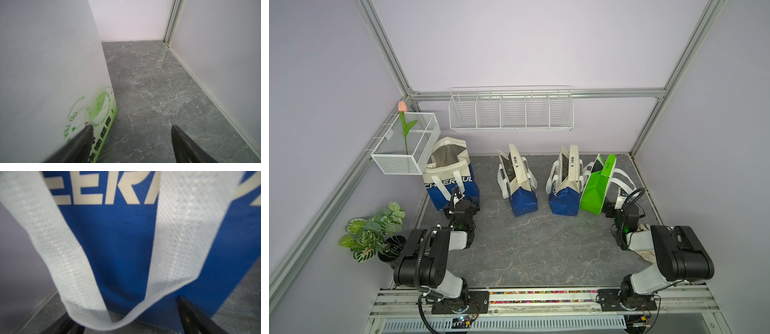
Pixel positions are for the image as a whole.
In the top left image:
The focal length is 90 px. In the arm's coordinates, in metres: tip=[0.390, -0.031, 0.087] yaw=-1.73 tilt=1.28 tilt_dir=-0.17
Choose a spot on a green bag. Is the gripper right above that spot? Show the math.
Green bag: at (42, 70)
Going straight down, the gripper lands at: (131, 149)
Offset right in the picture ≈ -0.053 m
Offset up in the picture ≈ 0.007 m
Picture right, in the arm's axes = (cos(yaw), sin(yaw)) = (cos(-1.73), sin(-1.73)) = (-0.159, -0.987)
Picture up, in the arm's axes = (-sin(yaw), cos(yaw)) = (0.987, -0.159)
Move = offset right × picture right + offset up × picture up = -0.053 × (-0.159, -0.987) + 0.007 × (0.987, -0.159) = (0.015, 0.051) m
Target = tip + move = (0.390, -0.031) + (0.015, 0.051) = (0.405, 0.020) m
Distance to move = √(0.015² + 0.051²) = 0.053 m
Lined up (within 0.02 m)? 0.053 ≥ 0.02, so no
